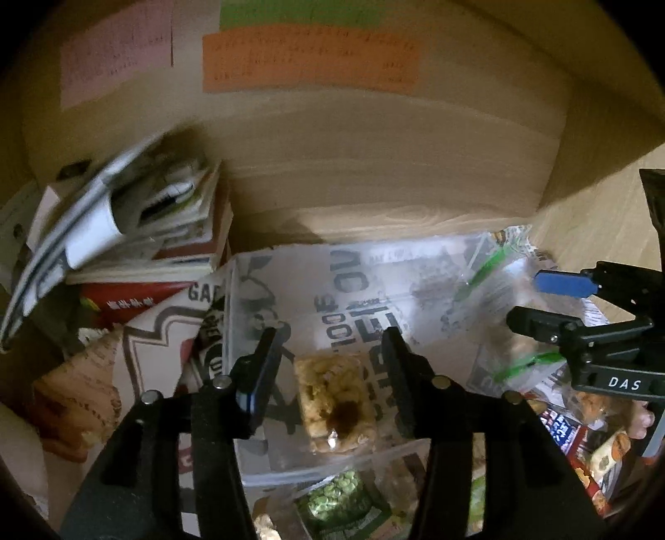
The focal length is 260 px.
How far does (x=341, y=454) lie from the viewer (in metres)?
0.131

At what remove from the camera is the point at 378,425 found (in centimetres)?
16.7

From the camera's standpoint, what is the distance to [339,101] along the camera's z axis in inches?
8.01

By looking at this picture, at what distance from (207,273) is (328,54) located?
213 mm

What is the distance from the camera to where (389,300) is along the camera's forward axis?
0.886 ft

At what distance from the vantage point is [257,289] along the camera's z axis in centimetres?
22.8

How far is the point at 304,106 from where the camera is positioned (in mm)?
201

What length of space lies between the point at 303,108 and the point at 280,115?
0.071 ft

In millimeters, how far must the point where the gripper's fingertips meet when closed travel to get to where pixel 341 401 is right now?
56

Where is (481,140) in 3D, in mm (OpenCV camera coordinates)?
(188, -164, 254)

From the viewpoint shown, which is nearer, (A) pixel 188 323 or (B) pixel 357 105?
(A) pixel 188 323

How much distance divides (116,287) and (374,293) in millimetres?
263

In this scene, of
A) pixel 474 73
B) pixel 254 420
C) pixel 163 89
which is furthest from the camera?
pixel 474 73

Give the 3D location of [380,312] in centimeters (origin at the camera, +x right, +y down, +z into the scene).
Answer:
(4.8, 4.3, 25.2)

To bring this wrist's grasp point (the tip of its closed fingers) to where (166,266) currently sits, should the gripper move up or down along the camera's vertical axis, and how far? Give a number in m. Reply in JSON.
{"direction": "up", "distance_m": 0.037}

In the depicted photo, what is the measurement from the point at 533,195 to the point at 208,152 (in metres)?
0.486

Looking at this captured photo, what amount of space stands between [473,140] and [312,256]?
24.8 centimetres

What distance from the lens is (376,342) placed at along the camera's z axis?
0.736 ft

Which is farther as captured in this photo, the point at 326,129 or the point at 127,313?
the point at 326,129

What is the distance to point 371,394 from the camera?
0.617ft

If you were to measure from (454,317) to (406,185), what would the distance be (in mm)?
161

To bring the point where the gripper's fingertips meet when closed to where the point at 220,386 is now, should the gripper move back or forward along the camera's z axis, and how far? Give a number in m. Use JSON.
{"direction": "back", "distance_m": 0.058}

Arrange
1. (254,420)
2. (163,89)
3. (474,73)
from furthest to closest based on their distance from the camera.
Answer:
(474,73) → (163,89) → (254,420)

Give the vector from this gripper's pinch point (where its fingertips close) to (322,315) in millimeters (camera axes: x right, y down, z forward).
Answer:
(-9, 11, 116)

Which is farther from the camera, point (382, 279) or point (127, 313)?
point (382, 279)

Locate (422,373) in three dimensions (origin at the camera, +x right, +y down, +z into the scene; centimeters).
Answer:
(3.2, 3.7, 8.1)

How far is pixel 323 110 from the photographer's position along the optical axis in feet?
0.680
